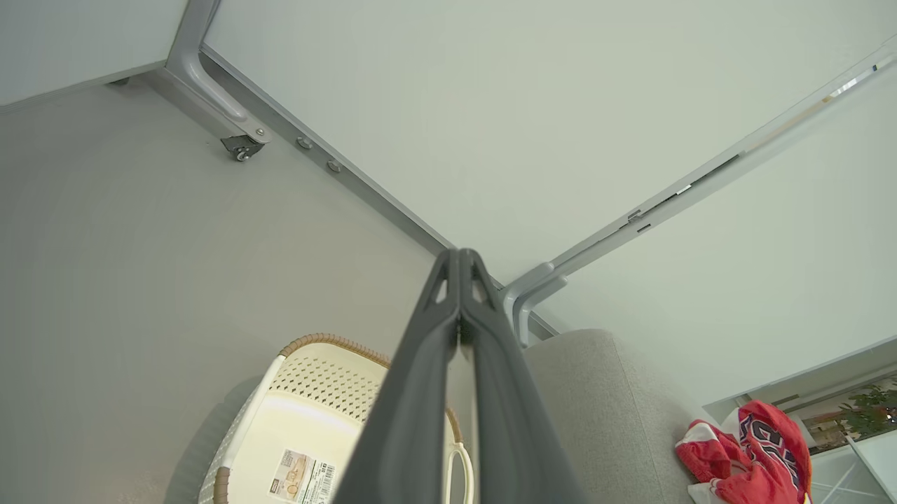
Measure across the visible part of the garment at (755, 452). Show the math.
Physical size ≈ 18.5 cm
Edges: (676, 452), (808, 452)
Size in pixels = 808 - 676 = 132 px
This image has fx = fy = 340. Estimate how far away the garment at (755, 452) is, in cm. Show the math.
Distance = focal length · physical size / size in pixels = 340 · 18.5 / 132 = 47.7 cm
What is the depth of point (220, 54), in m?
0.679
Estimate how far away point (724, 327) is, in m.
1.034
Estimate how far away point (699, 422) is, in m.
0.540
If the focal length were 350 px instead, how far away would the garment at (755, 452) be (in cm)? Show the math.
Distance = focal length · physical size / size in pixels = 350 · 18.5 / 132 = 49.1 cm
